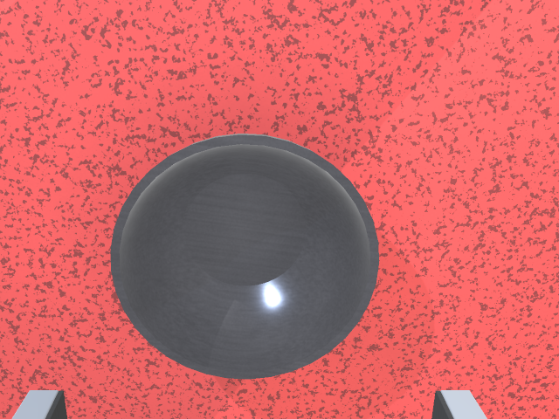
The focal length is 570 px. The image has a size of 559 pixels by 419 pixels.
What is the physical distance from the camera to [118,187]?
0.216 m

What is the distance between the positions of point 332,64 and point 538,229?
0.107 metres

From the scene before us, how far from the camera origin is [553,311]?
0.245 metres

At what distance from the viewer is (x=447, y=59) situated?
0.678ft

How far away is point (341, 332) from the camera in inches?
7.95

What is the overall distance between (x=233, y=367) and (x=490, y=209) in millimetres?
117

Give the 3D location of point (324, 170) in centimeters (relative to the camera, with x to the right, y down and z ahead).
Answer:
(1.5, -1.3, 18.7)

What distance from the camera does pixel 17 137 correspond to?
207 mm

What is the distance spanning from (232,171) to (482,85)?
96mm

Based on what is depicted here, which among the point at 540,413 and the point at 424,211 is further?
the point at 540,413

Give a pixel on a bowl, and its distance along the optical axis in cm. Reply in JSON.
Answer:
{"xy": [244, 257], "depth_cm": 22.4}

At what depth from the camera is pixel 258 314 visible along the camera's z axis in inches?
8.84

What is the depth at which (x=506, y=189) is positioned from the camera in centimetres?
22.5

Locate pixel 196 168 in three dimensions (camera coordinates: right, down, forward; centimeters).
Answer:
(-3.0, -1.5, 20.2)

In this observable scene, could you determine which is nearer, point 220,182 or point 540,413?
point 220,182

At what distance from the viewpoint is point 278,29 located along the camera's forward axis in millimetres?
200
